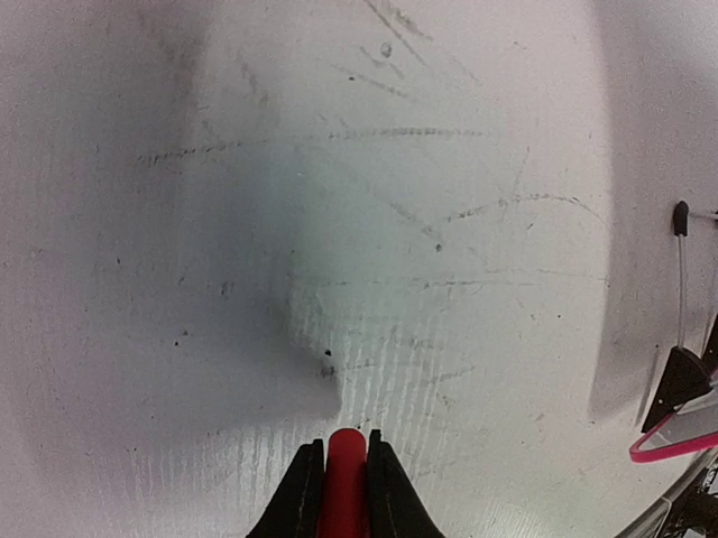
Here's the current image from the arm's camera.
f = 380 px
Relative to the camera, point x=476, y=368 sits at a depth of 13.6 cm.
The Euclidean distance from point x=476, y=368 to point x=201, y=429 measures 9.9 cm.
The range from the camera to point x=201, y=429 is 10.1 cm.
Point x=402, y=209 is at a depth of 11.6 cm.
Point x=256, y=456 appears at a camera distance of 10.8 cm.
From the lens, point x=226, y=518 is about 10.7 cm away.
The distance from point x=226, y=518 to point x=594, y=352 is 18.6 cm.
